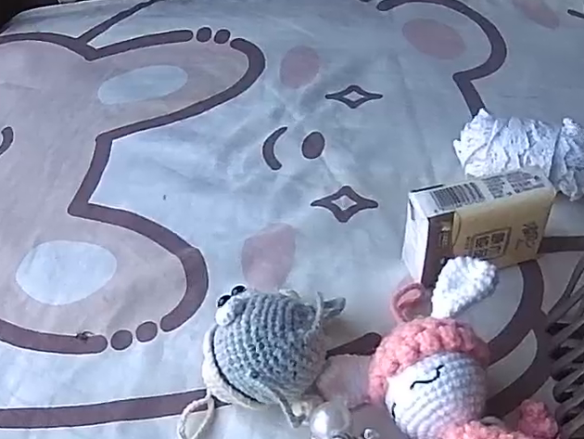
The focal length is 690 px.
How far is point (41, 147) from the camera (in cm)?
45.5
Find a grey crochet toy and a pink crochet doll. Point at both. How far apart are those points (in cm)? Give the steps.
Grey crochet toy: pixel (267, 349), depth ~ 29.7 cm
Pink crochet doll: pixel (452, 392), depth ~ 28.1 cm
Difference in the image plane ~ 7.9 cm
Depth difference = 29.7 - 28.1 = 1.6 cm
Distance = sqrt(difference in the image plane**2 + depth difference**2) = sqrt(7.9**2 + 1.6**2) = 8.1 cm
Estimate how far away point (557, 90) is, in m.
0.449
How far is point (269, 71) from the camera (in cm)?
47.5
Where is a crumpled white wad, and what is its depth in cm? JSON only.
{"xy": [526, 145], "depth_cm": 36.4}
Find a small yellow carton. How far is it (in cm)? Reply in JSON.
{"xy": [479, 227], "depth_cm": 33.1}
